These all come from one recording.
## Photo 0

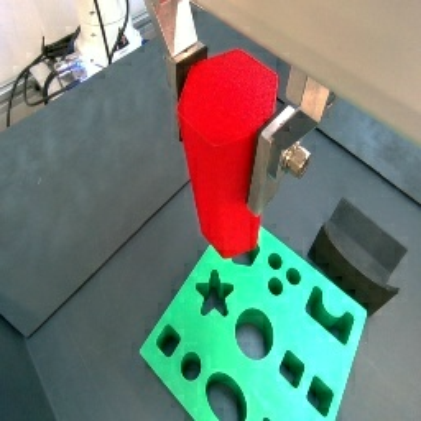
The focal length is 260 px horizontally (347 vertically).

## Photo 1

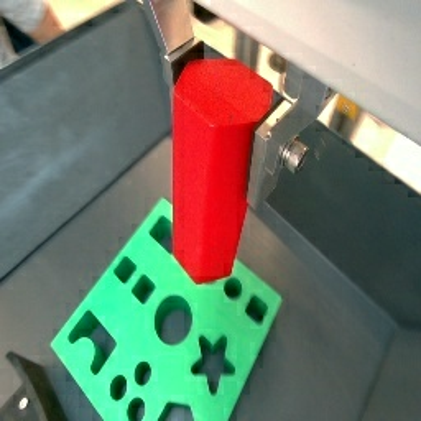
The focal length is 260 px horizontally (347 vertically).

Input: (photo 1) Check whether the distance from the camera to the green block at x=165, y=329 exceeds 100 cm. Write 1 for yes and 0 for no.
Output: 0
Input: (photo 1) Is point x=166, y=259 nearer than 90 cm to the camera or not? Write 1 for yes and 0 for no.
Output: 1
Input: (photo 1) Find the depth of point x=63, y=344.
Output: 34.3 cm.
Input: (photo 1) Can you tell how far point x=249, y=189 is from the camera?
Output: 13.5 cm.
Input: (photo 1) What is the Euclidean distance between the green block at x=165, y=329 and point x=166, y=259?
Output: 8.1 cm.
